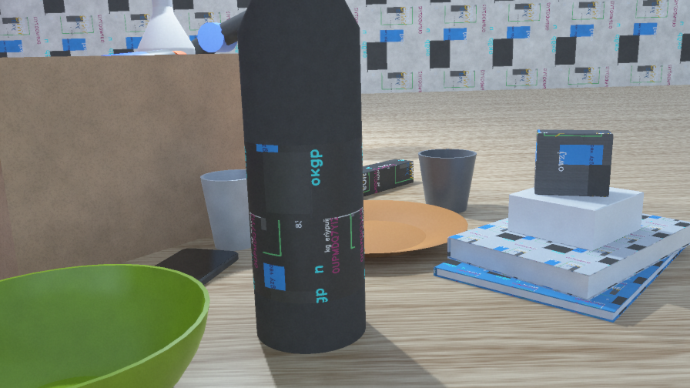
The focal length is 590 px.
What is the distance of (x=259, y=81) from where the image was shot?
39.7 cm

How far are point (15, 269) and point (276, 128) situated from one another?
335mm

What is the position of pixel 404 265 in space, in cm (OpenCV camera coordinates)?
(6.2, 7.5, 61.0)

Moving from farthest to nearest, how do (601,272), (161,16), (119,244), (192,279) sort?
(161,16) > (119,244) > (601,272) > (192,279)

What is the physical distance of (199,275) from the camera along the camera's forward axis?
0.58 meters

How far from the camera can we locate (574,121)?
1808mm

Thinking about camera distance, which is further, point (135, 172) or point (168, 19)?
point (168, 19)

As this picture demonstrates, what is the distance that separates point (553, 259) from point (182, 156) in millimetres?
422

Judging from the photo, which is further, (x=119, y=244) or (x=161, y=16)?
(x=161, y=16)

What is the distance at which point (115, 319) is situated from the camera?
435 millimetres

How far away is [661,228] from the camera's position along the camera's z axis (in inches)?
23.84

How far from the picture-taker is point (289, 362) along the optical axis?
424 mm

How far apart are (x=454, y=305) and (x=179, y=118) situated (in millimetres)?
378

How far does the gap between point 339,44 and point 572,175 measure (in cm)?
30.5

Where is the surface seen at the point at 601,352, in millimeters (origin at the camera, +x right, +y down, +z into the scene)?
(185, 114, 426)

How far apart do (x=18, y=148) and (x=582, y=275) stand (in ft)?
1.69

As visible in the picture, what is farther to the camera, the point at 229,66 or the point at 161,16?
the point at 161,16

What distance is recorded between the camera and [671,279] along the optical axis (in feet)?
1.82

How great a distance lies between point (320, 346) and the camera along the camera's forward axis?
434 mm

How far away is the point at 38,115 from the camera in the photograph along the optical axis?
556 mm

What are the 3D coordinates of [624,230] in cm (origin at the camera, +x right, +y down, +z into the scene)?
(27.3, 3.6, 57.8)

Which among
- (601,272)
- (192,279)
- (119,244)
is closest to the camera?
(192,279)

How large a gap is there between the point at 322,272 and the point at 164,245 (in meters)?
0.33
